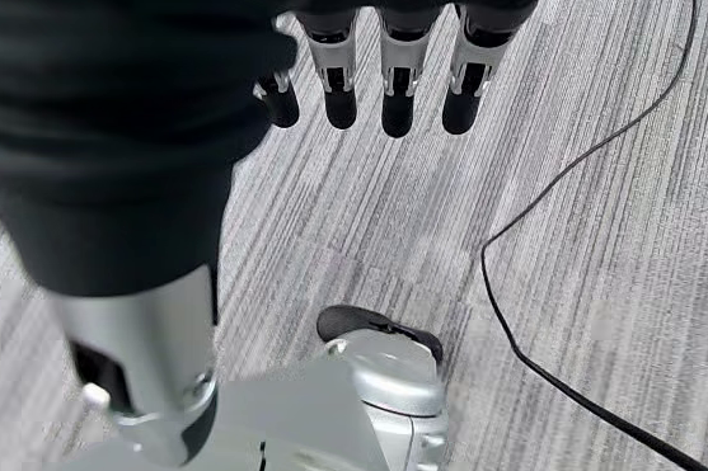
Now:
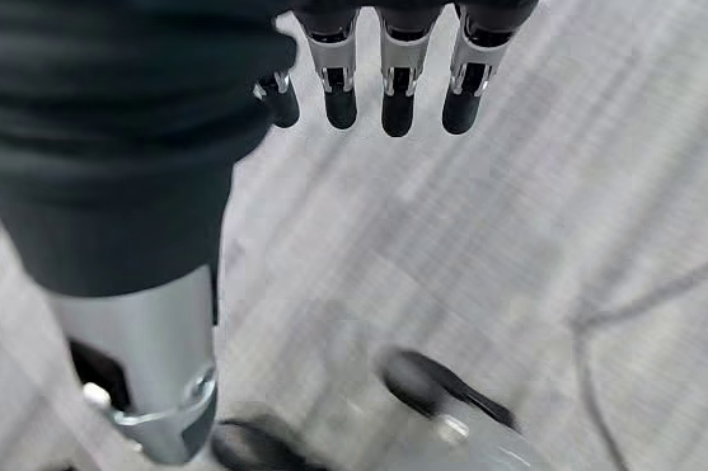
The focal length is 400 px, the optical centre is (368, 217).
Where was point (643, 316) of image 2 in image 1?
[520, 226]
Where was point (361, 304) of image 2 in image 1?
[288, 280]
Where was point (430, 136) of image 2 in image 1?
[318, 124]
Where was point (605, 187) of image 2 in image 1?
[466, 133]
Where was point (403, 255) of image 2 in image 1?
[317, 228]
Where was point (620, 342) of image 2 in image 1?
[508, 251]
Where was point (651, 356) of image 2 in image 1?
[534, 256]
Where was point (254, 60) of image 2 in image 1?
on the gripper
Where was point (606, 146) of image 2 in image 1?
hidden
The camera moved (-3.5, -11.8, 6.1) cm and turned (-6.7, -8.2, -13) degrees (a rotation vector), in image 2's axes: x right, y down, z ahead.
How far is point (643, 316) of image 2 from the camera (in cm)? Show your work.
Match in image 1: (520, 226)
Lens distortion: small
Corrected for the turn = (520, 226) rotated by (6.7, 8.2, 13) degrees = (588, 222)
Parallax in y = 222 - 316 = -94 px
Pixels from centre = 222 - 217 = 5 px
Depth = (focal length * move down - pixels from centre * move ahead) / parallax = (400 * (-11.8) - 5 * 6.1) / (-94) = (-4720 - 30.5) / (-94) = -4750.5 / (-94) = 50.5 cm
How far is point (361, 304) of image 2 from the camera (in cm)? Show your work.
Match in image 1: (288, 280)
Lens distortion: small
Corrected for the turn = (288, 280) rotated by (6.7, 8.2, 13) degrees = (340, 220)
Parallax in y = 220 - 304 = -84 px
Pixels from centre = 220 - 217 = 3 px
Depth = (focal length * move down - pixels from centre * move ahead) / parallax = (400 * (-11.8) - 3 * 6.1) / (-84) = (-4720 - 18.3) / (-84) = -4738.3 / (-84) = 56.4 cm
